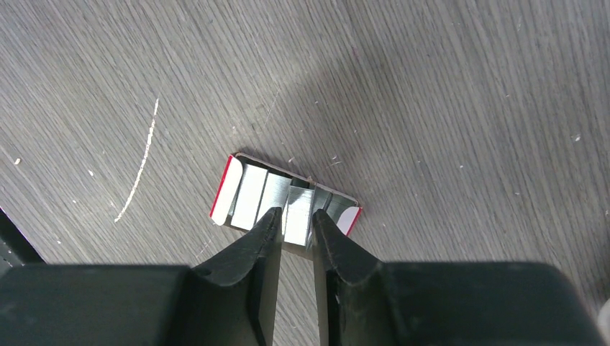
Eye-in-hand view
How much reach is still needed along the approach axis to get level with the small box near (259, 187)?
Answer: 1.5 cm.
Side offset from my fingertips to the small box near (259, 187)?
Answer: 1.8 cm left.
